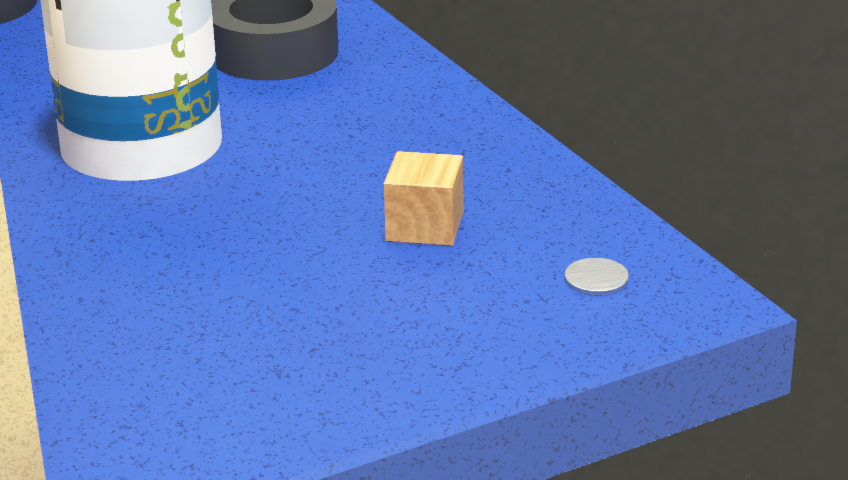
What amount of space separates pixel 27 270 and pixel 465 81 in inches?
7.55

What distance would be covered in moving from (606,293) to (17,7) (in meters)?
0.31

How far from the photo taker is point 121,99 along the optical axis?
0.62 metres

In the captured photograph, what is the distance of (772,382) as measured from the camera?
0.56 m

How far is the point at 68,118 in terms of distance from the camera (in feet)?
2.07

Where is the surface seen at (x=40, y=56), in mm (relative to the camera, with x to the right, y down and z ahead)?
(-148, -71, 723)

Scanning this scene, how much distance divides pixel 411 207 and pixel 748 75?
1.748 feet

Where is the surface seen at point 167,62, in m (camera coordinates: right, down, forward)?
(-0.085, -0.059, 0.617)

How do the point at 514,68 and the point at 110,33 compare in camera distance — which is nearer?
the point at 110,33

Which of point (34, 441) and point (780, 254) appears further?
point (780, 254)

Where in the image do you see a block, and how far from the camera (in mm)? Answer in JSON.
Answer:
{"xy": [423, 198], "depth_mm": 584}

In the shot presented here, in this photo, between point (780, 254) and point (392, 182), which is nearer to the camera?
point (392, 182)

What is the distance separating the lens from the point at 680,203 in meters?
1.18

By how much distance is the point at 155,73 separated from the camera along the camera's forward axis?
2.022 ft

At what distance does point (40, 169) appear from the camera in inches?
25.27

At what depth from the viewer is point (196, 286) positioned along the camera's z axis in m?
0.57

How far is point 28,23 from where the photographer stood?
751 mm

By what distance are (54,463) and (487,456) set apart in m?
0.12
